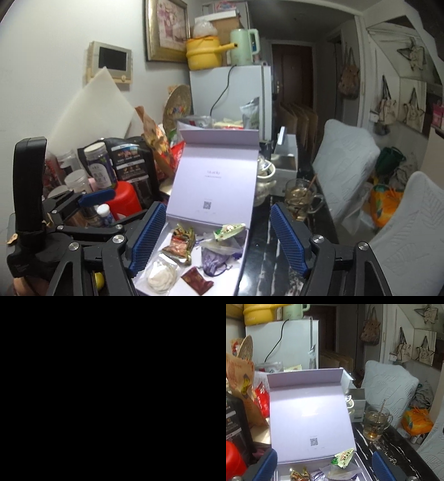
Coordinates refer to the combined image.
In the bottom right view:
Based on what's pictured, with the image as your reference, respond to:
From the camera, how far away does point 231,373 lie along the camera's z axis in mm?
283

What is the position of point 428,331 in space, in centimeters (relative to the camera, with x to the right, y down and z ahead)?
(169.5, -115.8, 199.6)

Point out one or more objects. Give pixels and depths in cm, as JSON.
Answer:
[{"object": "cluttered worktop", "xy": [389, 452], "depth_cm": 43.3}]

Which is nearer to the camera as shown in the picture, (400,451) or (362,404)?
(400,451)

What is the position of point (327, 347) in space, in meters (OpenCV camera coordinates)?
(-0.196, -1.273, 3.847)

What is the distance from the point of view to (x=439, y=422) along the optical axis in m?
0.541

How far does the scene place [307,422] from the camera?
369mm

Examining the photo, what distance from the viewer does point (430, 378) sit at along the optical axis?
6.051 feet

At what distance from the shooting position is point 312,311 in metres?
3.340

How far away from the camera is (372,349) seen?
2232 mm

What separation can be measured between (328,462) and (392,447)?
251 mm

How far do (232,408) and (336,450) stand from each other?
284 millimetres

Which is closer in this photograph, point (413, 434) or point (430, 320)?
point (413, 434)

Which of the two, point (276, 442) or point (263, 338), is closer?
point (276, 442)

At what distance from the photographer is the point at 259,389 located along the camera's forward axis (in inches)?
18.98

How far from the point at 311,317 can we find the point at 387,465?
3.532 ft

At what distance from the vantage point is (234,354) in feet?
1.925

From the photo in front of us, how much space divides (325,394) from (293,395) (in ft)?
0.308
